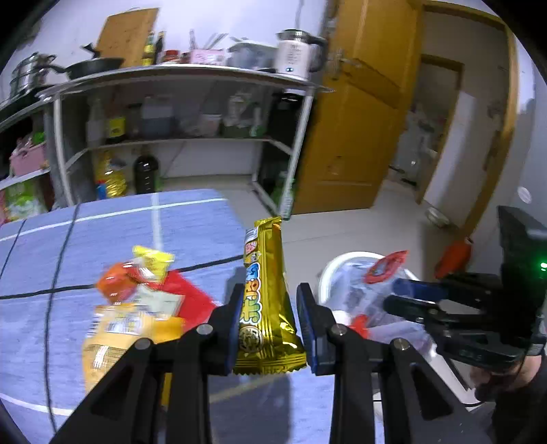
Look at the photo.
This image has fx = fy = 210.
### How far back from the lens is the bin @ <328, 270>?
~0.319 m.

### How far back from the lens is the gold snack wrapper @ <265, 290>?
~0.111 m.

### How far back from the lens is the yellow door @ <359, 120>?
~0.989 m.

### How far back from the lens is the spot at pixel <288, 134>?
~1.028 m.

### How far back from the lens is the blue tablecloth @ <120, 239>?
~0.254 m.

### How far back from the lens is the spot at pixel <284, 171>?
~1.076 m.

